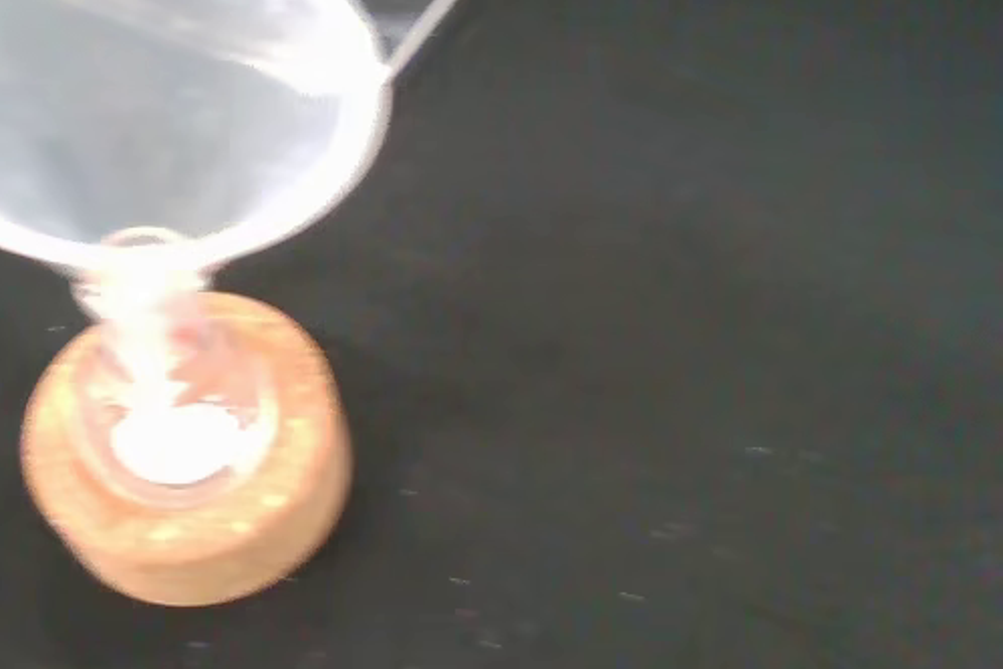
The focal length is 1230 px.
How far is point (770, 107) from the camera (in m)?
0.385
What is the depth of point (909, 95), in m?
0.381
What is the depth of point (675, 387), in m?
0.331
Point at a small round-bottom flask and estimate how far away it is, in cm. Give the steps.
Location: (186, 446)
Edges: (62, 355), (323, 539)
Size in pixels = √((323 - 62)² + (539 - 355)²) = 319 px
Physical size ≈ 8.3 cm
Distance = focal length · physical size / size in pixels = 1230 · 8.3 / 319 = 32.0 cm
